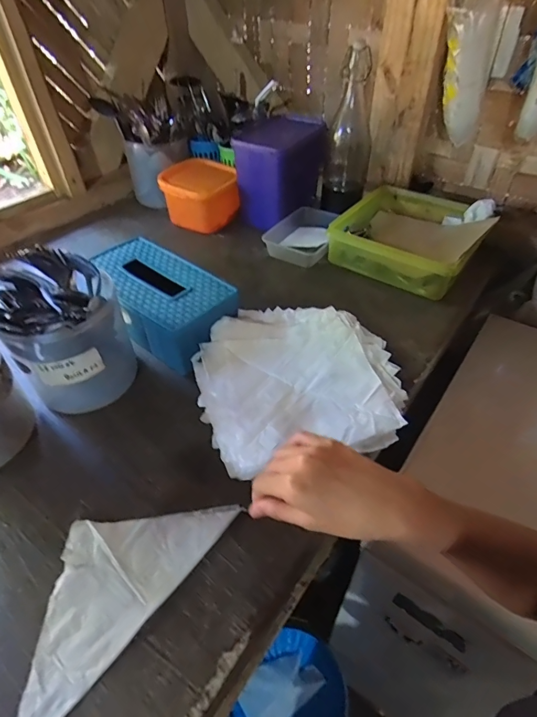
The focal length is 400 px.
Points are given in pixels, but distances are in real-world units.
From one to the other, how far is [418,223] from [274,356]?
47.5cm

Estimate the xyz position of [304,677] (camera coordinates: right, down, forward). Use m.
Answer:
(0.081, 0.716, 0.905)

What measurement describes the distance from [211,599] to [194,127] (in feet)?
3.142

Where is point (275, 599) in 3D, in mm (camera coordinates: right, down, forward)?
(6, 224, 375)

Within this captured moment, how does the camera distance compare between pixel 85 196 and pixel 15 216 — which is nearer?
pixel 15 216

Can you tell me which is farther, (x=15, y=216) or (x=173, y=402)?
(x=15, y=216)

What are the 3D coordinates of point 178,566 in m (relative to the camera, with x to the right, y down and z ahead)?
(-0.086, 0.199, 0.388)

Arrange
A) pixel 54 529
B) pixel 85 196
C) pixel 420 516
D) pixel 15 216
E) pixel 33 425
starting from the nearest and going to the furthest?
pixel 420 516, pixel 54 529, pixel 33 425, pixel 15 216, pixel 85 196

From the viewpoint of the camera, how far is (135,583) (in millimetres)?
376

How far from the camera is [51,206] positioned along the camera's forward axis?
85.6cm

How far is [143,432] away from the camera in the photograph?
491 millimetres

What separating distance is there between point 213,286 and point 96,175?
60.8 cm

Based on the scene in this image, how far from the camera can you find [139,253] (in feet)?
2.095

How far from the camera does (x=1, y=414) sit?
43.9 cm

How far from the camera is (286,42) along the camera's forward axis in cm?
88.3

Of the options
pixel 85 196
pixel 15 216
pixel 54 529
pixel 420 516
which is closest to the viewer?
pixel 420 516

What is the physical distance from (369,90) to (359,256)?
36.9 cm

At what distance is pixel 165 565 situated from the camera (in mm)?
388

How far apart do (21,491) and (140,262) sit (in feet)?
1.147

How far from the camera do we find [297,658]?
0.921 meters

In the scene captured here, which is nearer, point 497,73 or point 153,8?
point 497,73

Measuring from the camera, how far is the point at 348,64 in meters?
0.700

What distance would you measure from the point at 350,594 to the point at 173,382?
1.492 ft
